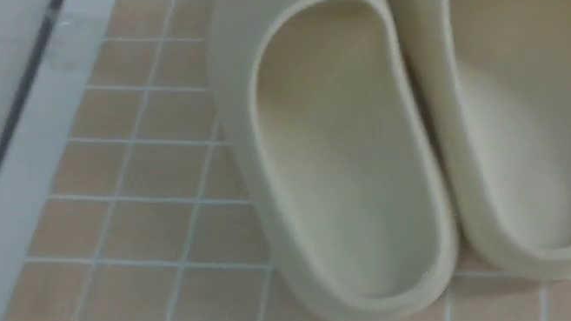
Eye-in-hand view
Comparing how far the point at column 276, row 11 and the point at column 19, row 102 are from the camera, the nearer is the point at column 276, row 11.
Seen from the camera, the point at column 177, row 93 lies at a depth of 499mm.
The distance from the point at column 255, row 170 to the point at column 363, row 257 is 72mm.
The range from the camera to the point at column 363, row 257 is 391mm.
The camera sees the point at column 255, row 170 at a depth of 409mm.
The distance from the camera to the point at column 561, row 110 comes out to 416mm.
